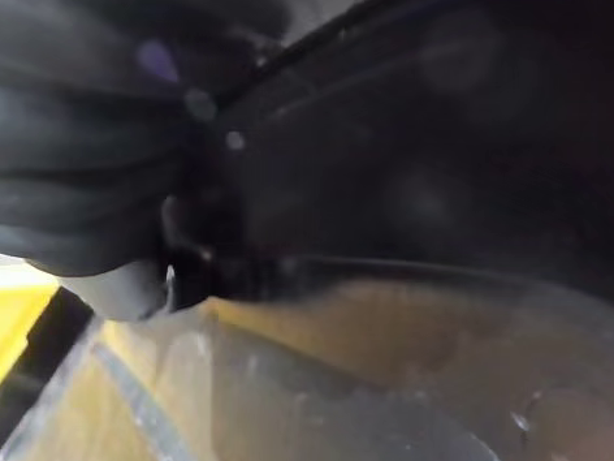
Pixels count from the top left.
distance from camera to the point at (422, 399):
7.1 centimeters
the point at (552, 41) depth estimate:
7.0 centimeters
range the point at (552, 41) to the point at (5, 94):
8.2 centimeters
